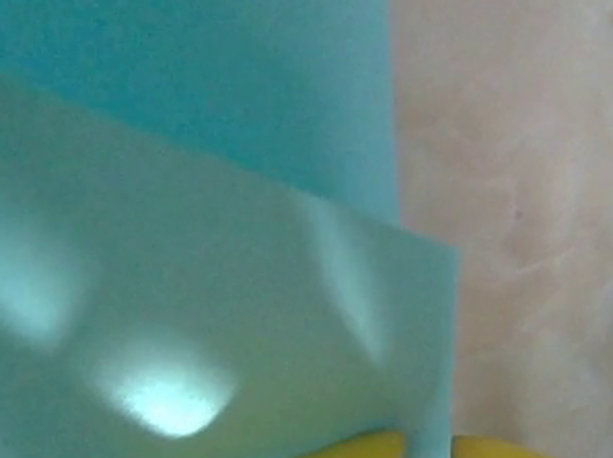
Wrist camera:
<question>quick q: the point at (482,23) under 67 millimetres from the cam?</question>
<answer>No</answer>
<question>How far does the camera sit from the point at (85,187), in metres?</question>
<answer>~0.073 metres</answer>
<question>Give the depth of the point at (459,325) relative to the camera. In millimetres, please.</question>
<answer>~125 millimetres</answer>
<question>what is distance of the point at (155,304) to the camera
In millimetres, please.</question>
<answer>~80 millimetres</answer>
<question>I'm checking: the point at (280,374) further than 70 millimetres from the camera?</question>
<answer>Yes</answer>
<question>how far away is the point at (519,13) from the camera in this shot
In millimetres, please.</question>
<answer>~112 millimetres</answer>
